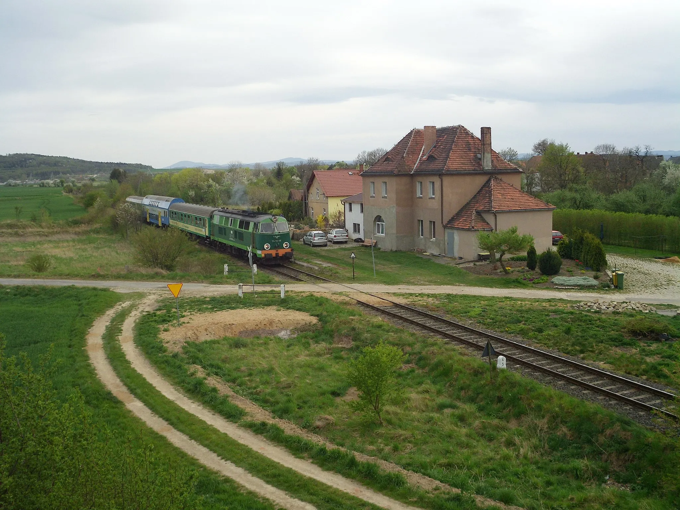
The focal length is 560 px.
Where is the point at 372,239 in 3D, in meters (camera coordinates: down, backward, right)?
(-1.12, -41.94, 2.43)

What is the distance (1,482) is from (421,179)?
36.9 meters

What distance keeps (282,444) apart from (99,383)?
608cm

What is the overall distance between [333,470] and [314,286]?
18.5 metres

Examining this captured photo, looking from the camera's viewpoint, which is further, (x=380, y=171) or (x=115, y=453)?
(x=380, y=171)

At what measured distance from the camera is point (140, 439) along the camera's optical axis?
8.79m

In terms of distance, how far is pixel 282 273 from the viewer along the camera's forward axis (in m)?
33.5

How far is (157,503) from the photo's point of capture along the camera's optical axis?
5.83 meters

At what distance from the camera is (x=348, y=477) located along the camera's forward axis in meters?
10.1

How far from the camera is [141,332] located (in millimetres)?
20188

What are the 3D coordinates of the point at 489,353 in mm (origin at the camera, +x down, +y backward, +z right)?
(2465, -14109, 3737)

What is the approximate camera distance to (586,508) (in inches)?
359

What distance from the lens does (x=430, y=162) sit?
40.4 m

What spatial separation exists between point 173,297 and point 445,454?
1818cm

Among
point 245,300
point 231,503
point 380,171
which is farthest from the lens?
point 380,171

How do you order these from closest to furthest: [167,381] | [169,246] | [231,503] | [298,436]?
[231,503], [298,436], [167,381], [169,246]

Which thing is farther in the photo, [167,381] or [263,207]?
[263,207]

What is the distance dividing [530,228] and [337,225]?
23.1 m

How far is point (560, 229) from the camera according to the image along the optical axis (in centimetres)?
4862

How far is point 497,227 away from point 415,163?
9.18 m

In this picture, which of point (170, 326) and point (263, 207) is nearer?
point (170, 326)

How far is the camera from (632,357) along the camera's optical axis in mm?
15305

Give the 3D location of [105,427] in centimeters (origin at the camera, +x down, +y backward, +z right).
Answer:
(224, -732, -304)
